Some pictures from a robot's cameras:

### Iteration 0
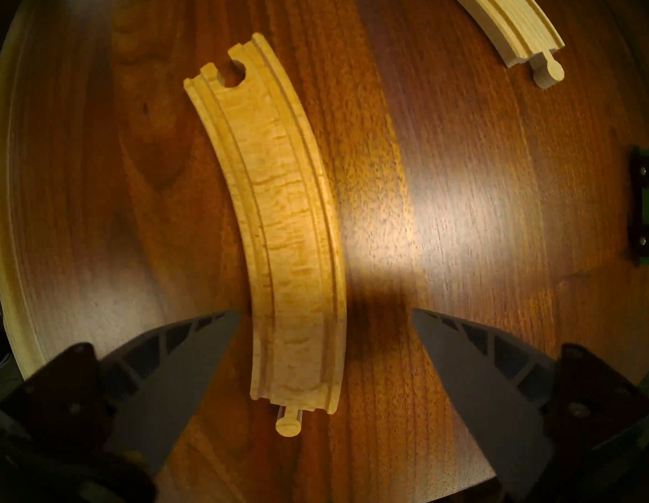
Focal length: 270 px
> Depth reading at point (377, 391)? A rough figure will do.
13 cm
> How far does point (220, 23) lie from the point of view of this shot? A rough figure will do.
11 cm
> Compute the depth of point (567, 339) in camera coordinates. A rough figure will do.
13 cm
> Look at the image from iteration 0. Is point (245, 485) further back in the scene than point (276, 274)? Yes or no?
Yes
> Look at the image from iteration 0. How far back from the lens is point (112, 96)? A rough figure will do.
11 cm

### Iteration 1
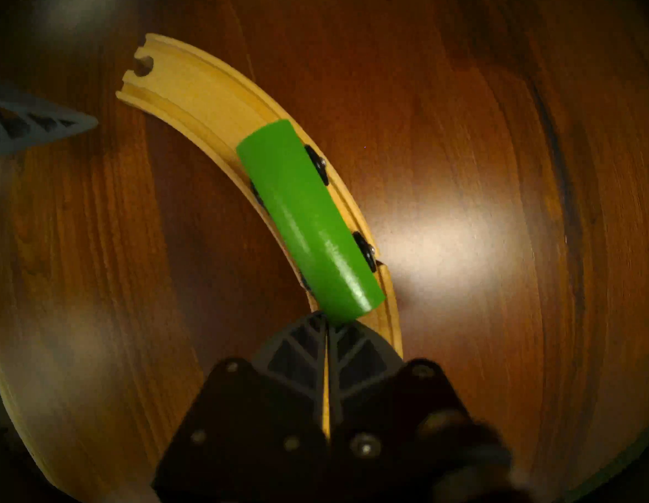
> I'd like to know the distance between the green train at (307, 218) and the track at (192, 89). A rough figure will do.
9 cm
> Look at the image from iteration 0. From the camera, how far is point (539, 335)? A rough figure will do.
13 cm
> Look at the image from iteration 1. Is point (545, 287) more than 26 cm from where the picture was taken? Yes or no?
No
